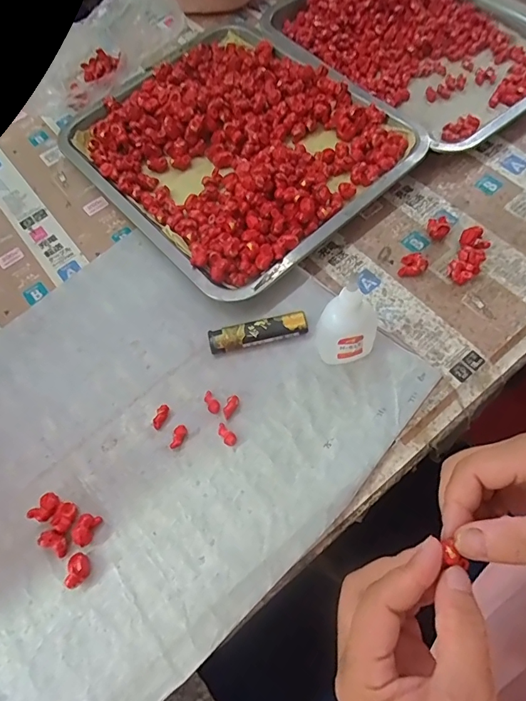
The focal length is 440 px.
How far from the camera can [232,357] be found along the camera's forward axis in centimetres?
35.5

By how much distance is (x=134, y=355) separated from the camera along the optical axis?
1.191 ft

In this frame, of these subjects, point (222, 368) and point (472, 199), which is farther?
point (472, 199)

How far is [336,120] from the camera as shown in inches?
16.94

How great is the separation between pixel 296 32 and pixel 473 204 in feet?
0.984

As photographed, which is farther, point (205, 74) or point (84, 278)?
point (205, 74)

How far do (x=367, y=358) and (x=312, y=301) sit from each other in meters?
0.067

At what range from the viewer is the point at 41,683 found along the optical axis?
26.6 cm

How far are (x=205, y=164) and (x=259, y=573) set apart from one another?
37.8cm

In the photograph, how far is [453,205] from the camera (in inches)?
15.75

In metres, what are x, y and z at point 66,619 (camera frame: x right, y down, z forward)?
(-0.127, 0.174, 0.282)

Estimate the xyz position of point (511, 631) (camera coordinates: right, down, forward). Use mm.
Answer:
(177, 200, 312)

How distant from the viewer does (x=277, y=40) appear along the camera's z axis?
49.2 centimetres

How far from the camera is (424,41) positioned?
1.554ft

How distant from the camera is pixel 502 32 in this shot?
1.565ft

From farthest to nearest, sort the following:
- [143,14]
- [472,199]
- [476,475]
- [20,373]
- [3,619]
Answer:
[143,14] → [472,199] → [20,373] → [3,619] → [476,475]

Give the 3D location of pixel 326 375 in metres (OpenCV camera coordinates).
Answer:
(0.050, 0.020, 0.342)

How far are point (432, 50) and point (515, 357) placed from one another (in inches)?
14.17

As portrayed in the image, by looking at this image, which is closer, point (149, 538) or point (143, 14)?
point (149, 538)

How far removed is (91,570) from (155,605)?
50 mm

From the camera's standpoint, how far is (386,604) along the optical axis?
219 millimetres

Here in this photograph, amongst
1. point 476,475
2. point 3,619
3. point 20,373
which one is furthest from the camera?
point 20,373

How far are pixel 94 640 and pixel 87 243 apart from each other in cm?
32.7
